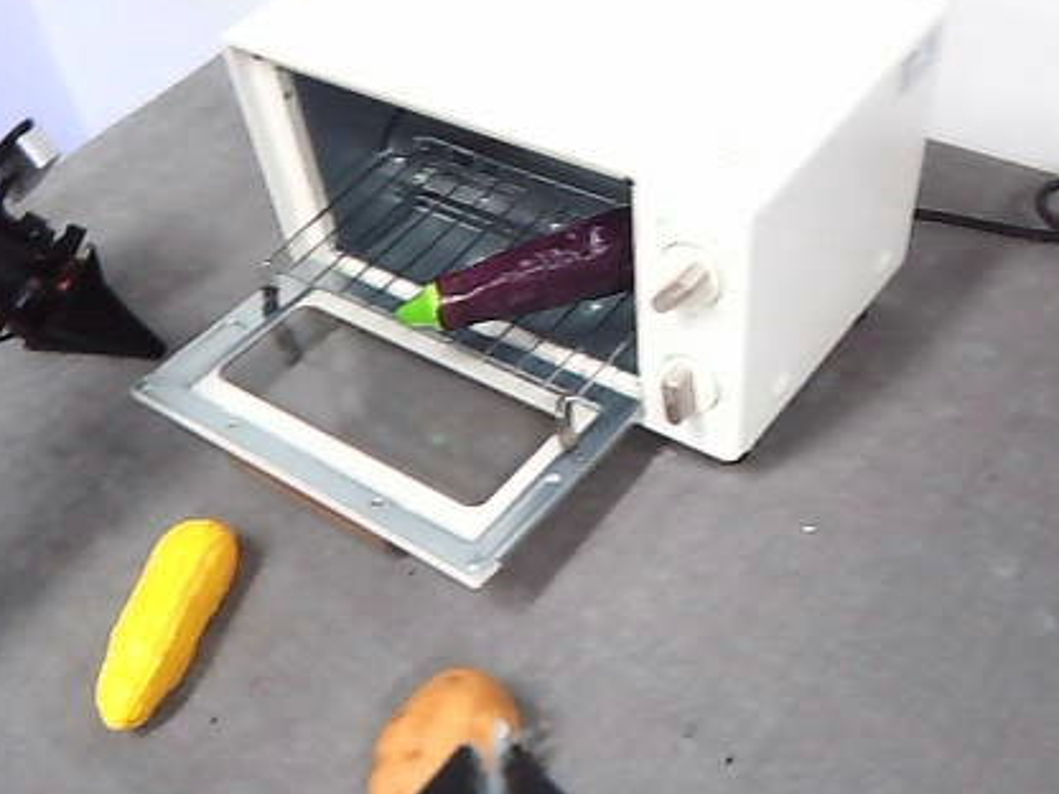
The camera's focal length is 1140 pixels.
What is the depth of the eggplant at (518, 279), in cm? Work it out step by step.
Actual size ≈ 3.7 cm
Endpoints: (509, 250), (530, 313)
Size in pixels = √((530 - 509)² + (313 - 250)²) = 66 px
Depth = focal length · actual size / size in pixels = 1140 · 3.7 / 66 = 63.9 cm
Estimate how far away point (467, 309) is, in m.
0.663
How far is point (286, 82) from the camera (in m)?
0.698
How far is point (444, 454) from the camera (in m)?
0.730
